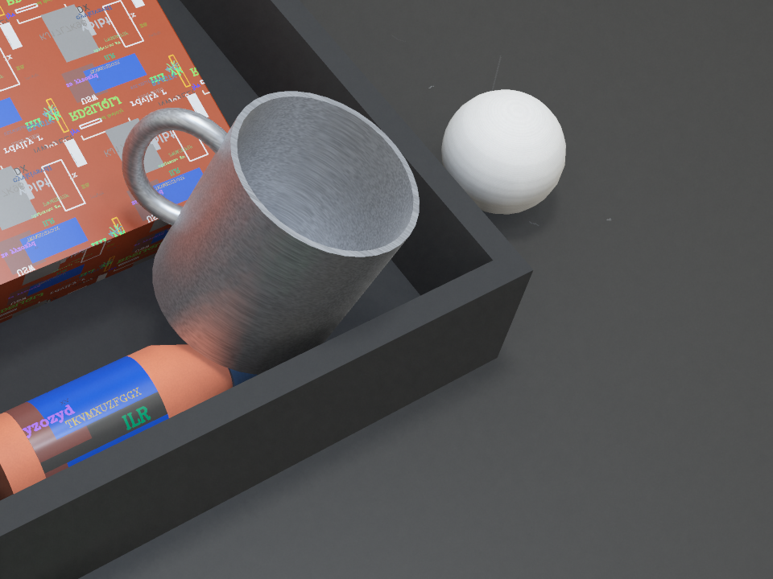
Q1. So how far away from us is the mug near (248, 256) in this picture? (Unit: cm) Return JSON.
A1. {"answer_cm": 61.2}

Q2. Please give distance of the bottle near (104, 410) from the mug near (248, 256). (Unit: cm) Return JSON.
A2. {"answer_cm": 9.5}

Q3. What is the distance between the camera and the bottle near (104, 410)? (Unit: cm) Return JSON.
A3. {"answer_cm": 63.5}

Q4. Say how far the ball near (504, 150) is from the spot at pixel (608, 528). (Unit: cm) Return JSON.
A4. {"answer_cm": 19.9}

